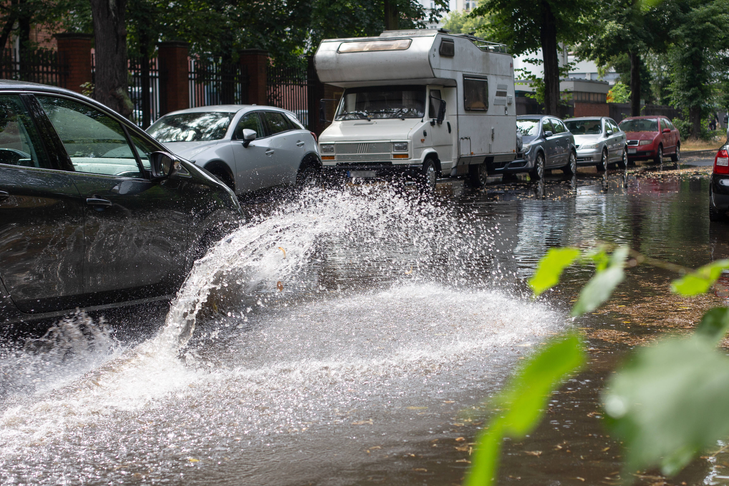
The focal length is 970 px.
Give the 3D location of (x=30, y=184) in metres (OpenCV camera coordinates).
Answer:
(-2.04, -0.36, 5.98)

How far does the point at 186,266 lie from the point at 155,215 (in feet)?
1.86

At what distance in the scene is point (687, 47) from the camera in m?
47.6

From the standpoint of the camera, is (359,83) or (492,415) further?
(359,83)

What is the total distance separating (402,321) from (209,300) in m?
1.82

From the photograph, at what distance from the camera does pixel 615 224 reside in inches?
567

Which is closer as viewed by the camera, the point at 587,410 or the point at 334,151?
the point at 587,410

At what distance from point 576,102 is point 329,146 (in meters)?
46.9

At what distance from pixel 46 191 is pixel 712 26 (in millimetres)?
44706

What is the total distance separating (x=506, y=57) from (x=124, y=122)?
60.0ft

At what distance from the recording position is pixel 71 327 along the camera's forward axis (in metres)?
6.44

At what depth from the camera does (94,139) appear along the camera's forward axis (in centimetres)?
686

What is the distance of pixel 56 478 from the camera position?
4.18 m

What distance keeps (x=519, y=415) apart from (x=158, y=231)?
20.7ft

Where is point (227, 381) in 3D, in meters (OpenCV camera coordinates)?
(-0.81, 0.82, 5.74)

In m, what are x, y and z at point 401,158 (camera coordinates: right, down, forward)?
(0.72, -1.66, 18.97)

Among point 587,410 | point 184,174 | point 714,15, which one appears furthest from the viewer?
point 714,15

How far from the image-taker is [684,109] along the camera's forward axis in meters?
52.0

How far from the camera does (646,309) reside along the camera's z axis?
771 centimetres

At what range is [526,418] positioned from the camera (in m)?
1.00

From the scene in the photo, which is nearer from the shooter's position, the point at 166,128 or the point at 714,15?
the point at 166,128

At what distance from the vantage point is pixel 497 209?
17.5 metres

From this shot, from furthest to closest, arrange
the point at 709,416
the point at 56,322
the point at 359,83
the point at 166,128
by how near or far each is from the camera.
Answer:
the point at 359,83 → the point at 166,128 → the point at 56,322 → the point at 709,416
